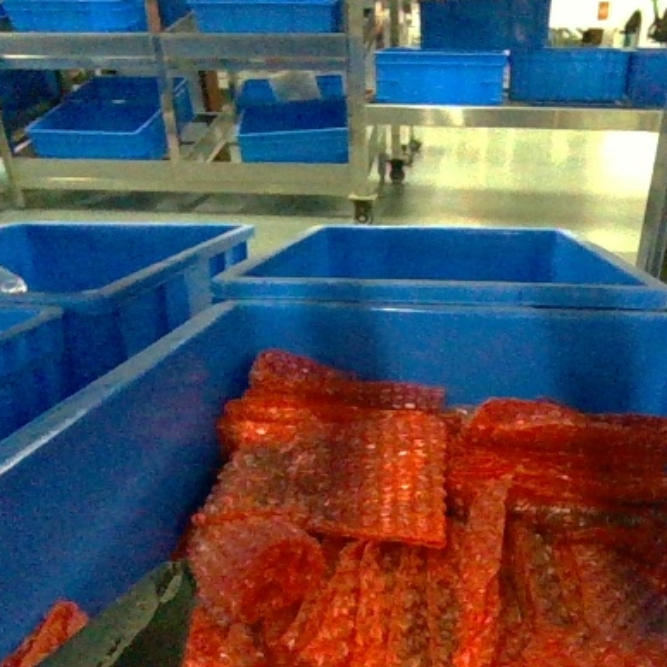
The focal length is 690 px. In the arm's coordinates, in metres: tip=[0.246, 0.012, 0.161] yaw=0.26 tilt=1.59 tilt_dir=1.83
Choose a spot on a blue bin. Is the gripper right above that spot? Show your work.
Blue bin: at (6, 514)
Spot straight below the gripper: below the image
Error right in the image ≈ -0.160 m
Error up in the image ≈ 0.130 m
Image right, in the arm's axes = (cos(yaw), sin(yaw)) = (cos(0.26), sin(0.26)) = (0.966, 0.257)
Image up, in the arm's axes = (-sin(yaw), cos(yaw)) = (-0.257, 0.966)
Move = error right * image right + error up * image up = -0.160 * (0.966, 0.257) + 0.130 * (-0.257, 0.966) = (-0.188, 0.084) m
Goal = tip + move = (0.246, 0.012) + (-0.188, 0.084) = (0.058, 0.096) m
Length of the move = sqrt((-0.188)^2 + 0.084^2) = 0.206 m
Lined up (within 0.02 m)? 0.206 >= 0.02, so no
